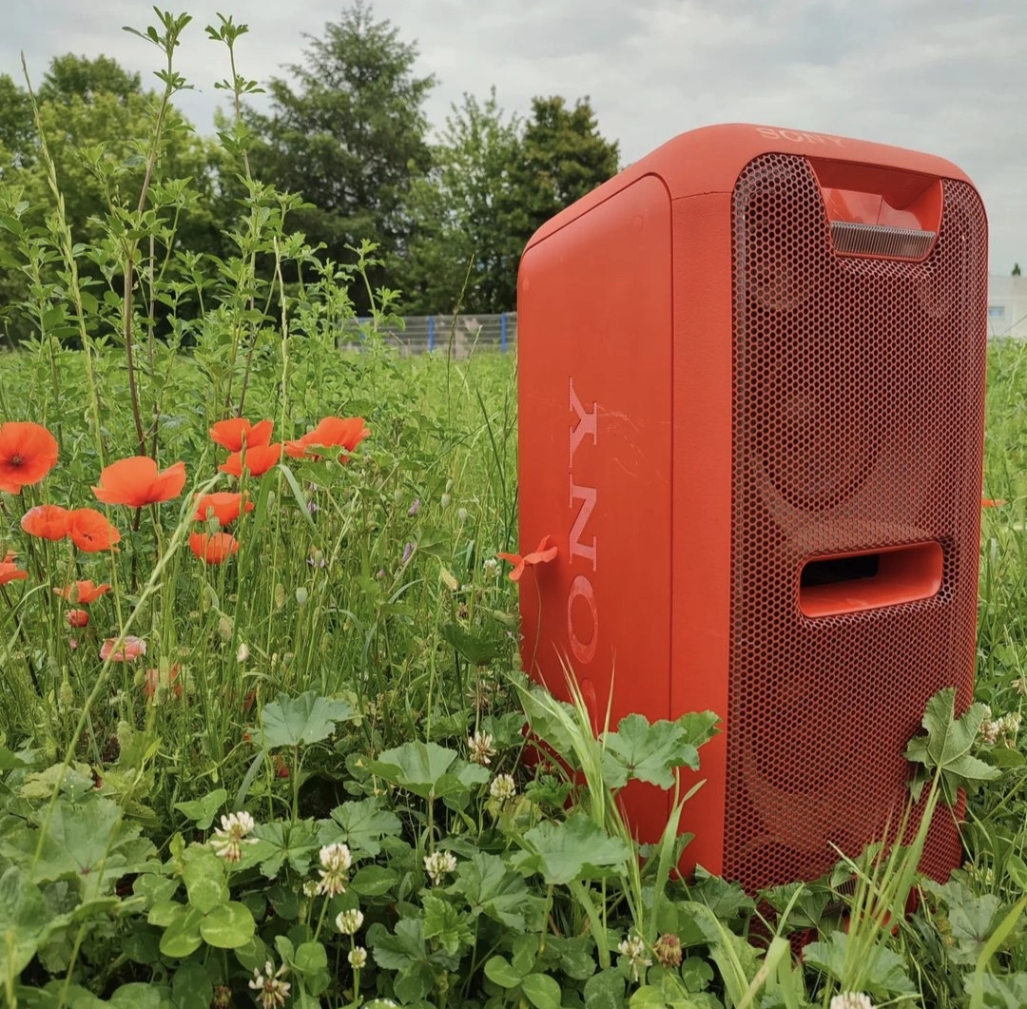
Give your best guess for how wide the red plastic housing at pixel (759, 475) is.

Something like 36.4 centimetres.

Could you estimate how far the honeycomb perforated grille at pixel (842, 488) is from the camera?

Approximately 105.0 centimetres.

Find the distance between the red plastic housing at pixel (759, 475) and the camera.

The red plastic housing at pixel (759, 475) sits about 103.1 centimetres away.

